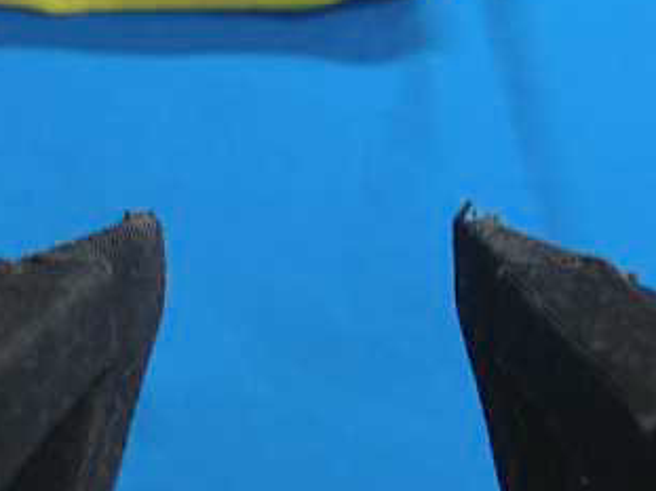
How far off is point (330, 178) from point (372, 119)? (Unit: centimeters) ~2.3 cm
What is the depth value of point (372, 119)? (Unit: centimeters) ~37.7 cm
Compute the norm of the vector from point (608, 194) to point (536, 272). (Unit: centimeters) ~24.9 cm
So how far is point (612, 209) from point (100, 133)? (Unit: centimeters) ~14.2 cm
